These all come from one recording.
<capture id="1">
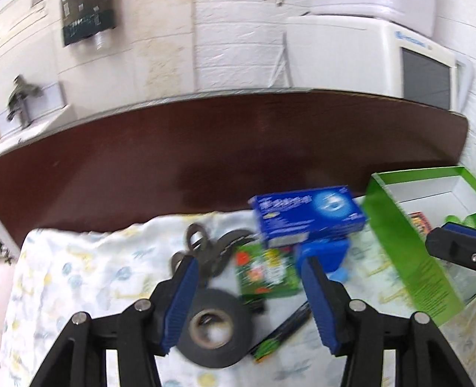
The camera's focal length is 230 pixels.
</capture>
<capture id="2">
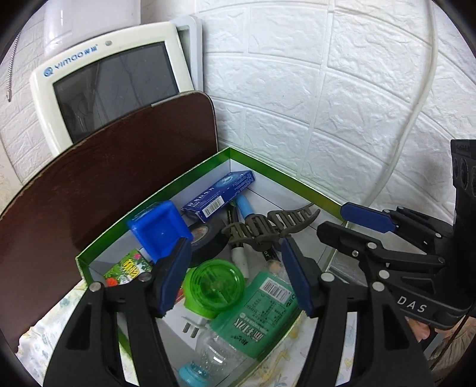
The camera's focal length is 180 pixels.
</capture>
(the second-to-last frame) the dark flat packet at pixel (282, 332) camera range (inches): 7
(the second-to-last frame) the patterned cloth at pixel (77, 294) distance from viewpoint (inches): 8
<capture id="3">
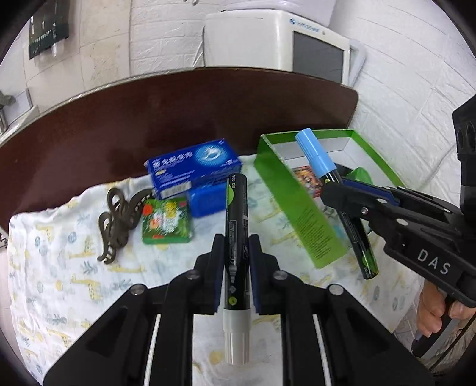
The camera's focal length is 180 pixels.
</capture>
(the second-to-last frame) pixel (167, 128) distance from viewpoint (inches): 9
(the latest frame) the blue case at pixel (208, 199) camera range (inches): 8
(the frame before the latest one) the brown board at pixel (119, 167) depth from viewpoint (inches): 8
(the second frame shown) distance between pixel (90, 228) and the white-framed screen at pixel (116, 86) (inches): 9
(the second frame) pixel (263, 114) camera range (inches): 8
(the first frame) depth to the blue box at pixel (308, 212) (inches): 8
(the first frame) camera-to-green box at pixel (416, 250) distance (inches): 7
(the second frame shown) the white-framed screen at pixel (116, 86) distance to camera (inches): 7
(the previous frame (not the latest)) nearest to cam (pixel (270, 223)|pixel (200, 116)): pixel (270, 223)
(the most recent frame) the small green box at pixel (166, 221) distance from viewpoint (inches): 8
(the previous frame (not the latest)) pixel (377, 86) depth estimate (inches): 4
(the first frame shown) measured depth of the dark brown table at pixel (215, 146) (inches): 10
